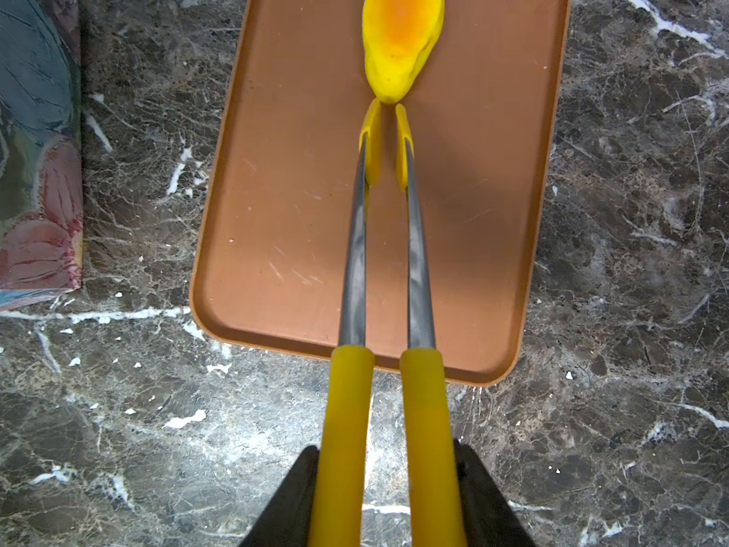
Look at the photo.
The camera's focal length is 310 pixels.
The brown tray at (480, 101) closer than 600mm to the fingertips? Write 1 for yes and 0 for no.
1
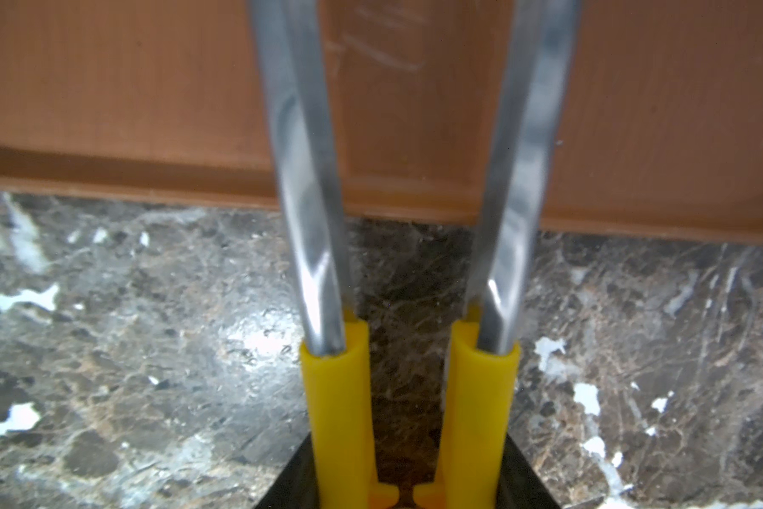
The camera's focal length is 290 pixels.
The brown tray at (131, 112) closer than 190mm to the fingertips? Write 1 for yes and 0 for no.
1
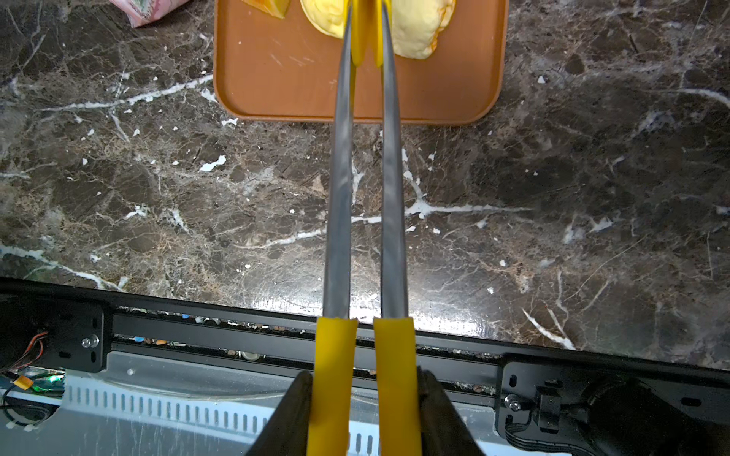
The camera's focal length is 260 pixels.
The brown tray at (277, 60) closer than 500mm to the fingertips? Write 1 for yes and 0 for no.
1
